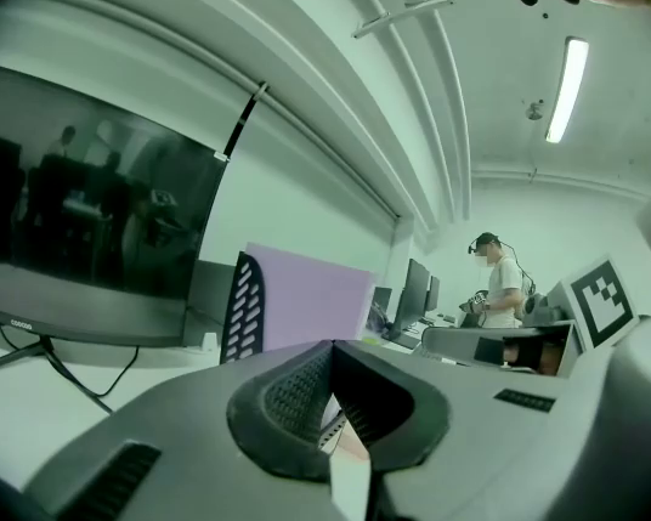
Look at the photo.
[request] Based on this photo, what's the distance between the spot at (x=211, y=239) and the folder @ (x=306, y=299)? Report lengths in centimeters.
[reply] Best guess: 61.6 centimeters.
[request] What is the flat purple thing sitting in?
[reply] A black holder with slotted holes
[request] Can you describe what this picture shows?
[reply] A wide-angle view past a dark gripper shows a large monitor on the left, a purple panel in a black perforated holder, and a person in a white shirt and cap standing near more monitors in the background.
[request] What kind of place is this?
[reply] It looks like an office or lab workspace with pale walls and desks with monitors.
